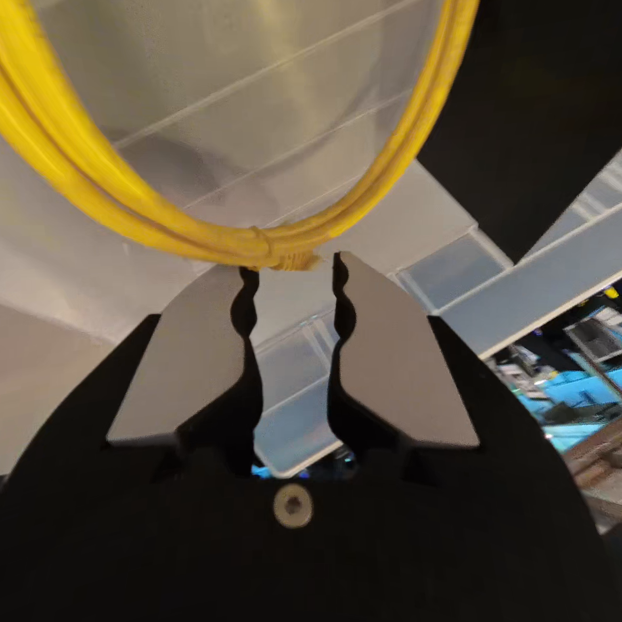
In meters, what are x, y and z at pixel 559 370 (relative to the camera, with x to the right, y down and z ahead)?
(1.186, 0.270, 1.664)

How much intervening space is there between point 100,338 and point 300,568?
165 mm

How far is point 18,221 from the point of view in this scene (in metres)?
0.099

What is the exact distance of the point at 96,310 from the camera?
14.9 cm

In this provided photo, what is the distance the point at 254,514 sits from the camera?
0.051 meters

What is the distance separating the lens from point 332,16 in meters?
0.092

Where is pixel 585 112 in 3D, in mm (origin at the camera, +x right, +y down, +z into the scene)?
(75, -55, 89)

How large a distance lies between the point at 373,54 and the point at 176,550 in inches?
5.72

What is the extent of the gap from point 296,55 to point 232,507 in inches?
4.73

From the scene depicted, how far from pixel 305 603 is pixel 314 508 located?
0.011 metres

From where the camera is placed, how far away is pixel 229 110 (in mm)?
101

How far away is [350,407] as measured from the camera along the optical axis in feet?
0.235

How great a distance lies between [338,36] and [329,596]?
136mm

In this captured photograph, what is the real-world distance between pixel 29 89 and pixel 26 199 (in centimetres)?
6.6

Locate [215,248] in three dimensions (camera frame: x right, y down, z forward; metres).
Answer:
(-0.028, -0.019, 0.091)

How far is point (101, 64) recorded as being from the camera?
0.247ft

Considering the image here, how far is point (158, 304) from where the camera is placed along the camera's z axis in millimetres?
169

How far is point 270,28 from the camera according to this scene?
0.284ft
